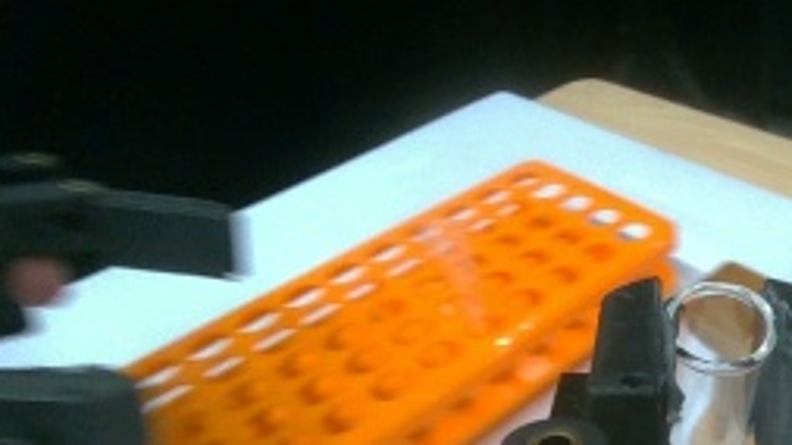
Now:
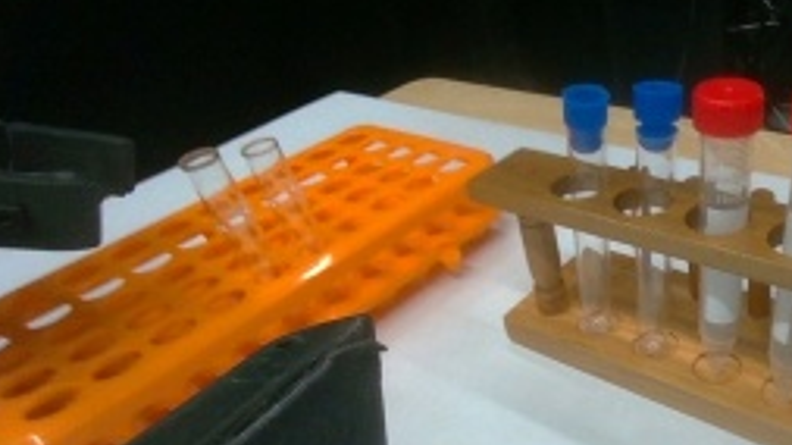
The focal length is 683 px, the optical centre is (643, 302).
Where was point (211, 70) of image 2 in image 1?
[377, 30]
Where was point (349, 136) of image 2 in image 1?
[518, 173]
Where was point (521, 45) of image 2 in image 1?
[674, 18]
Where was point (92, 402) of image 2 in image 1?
out of view
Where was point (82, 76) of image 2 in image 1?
[265, 33]
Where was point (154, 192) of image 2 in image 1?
[325, 191]
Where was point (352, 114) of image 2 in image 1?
[517, 120]
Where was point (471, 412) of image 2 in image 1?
out of view
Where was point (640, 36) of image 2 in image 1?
out of view
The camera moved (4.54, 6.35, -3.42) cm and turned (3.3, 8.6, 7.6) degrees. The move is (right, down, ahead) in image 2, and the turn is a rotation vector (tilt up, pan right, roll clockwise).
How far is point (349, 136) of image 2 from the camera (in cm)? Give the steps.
Match in image 1: (518, 173)
Lens distortion: small
With the camera's turn undone = (518, 173) rotated by (-3.3, -8.6, -7.6) degrees = (396, 234)
Shift in y = 234 - 136 = 98 px
Pixels from centre = 234 - 302 = -68 px
Depth = (focal length * move down - pixels from centre * move ahead) / shift = (683 * 6.35 - (-68) * (-3.42)) / 98 = (4337.05 - 232.56) / 98 = 4104.49 / 98 = 41.9 cm
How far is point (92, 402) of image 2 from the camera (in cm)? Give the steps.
Match in image 1: out of view, so can't triangulate
Depth by eye ≈ 24.5 cm
